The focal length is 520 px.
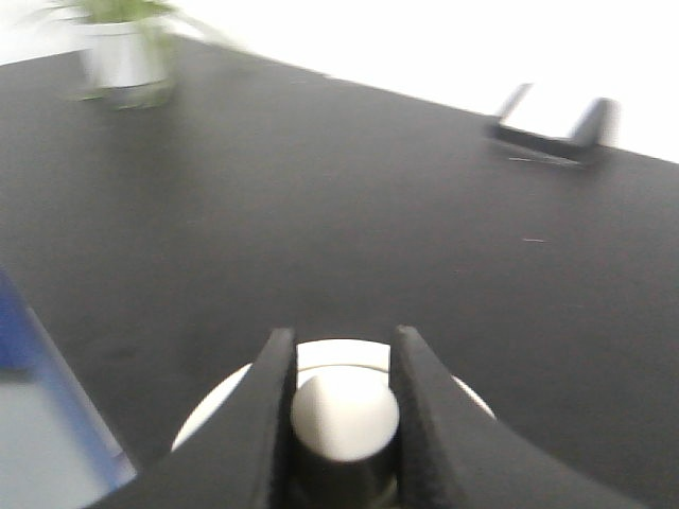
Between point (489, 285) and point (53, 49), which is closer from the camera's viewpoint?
point (489, 285)

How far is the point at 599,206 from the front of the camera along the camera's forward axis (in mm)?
633

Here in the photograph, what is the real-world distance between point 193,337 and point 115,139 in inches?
21.37

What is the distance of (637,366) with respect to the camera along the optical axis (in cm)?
42.2

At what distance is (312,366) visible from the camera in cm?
15.9

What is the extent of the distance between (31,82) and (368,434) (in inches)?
53.47

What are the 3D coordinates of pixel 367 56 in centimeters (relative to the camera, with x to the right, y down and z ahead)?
(5.8, -37.0, 107.2)

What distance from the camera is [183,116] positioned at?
96.9 centimetres

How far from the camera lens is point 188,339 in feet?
1.522

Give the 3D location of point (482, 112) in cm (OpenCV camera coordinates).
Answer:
(25.0, -21.8, 91.9)

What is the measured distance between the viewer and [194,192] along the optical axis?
2.310ft

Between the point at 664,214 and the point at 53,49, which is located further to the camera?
the point at 53,49

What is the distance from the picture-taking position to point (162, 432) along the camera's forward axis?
38.5cm

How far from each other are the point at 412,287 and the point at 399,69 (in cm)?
63.4

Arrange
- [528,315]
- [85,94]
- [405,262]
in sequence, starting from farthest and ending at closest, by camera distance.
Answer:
[85,94] → [405,262] → [528,315]

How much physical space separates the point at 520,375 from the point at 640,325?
0.435 feet

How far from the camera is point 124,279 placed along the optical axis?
545 mm

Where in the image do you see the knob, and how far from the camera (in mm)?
(345, 417), 101 mm
